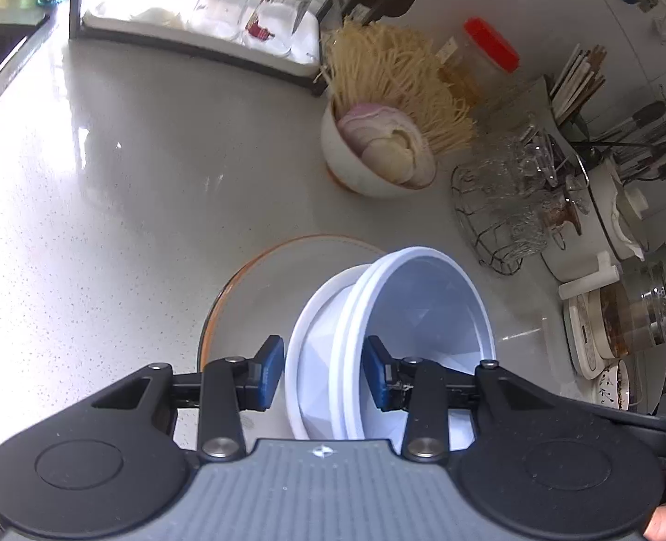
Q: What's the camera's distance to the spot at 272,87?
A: 13.0 in
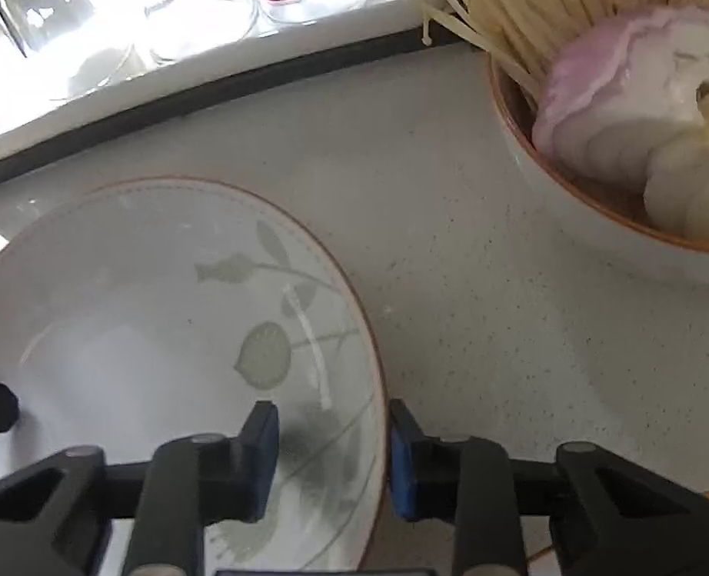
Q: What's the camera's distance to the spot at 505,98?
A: 5.8 in
